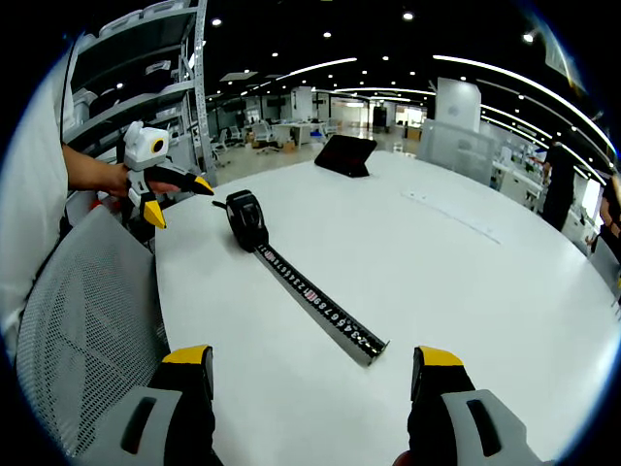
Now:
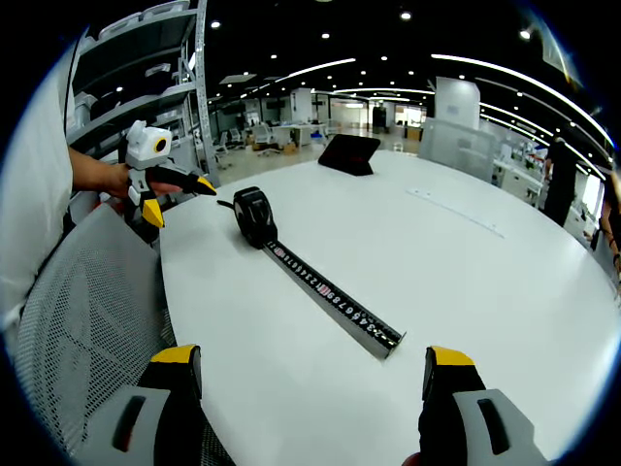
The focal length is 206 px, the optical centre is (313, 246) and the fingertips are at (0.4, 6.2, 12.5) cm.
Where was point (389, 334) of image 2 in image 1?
[373, 342]
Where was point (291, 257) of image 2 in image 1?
[280, 262]
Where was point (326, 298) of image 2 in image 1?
[313, 304]
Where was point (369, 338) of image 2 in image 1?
[352, 345]
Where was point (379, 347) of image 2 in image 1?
[363, 354]
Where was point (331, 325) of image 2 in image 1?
[317, 331]
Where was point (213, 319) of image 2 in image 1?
[205, 323]
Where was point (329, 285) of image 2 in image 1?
[316, 291]
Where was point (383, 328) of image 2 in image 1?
[367, 336]
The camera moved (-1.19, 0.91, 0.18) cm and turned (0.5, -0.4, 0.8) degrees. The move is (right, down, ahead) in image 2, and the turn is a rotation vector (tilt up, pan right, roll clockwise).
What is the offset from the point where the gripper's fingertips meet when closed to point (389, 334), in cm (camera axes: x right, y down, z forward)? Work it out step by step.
Match in image 1: (373, 342)
Lens distortion: too large to triangulate
Depth ~ 17.1 cm
Right of the camera ~ 7.1 cm
Down from the camera ~ 8.3 cm
From the fingertips = (right, down, depth) - fingertips = (7.1, 8.3, 17.1) - (0.4, 6.2, 12.5) = (6.7, 2.1, 4.6) cm
Between the fingers? no
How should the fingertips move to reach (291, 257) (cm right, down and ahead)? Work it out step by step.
Match in image 1: (280, 262)
Lens distortion: small
Corrected for the turn = (280, 262) rotated by (-0.5, 0.4, -0.8) degrees = (282, 264)
Parallax in x = 282 - 291 = -9 px, too small to triangulate
Depth ~ 28.0 cm
Right of the camera ~ -3.1 cm
Down from the camera ~ 1.6 cm
From the fingertips = (right, down, depth) - fingertips = (-3.1, 1.6, 28.0) - (0.4, 6.2, 12.5) = (-3.5, -4.6, 15.5) cm
Between the fingers? no
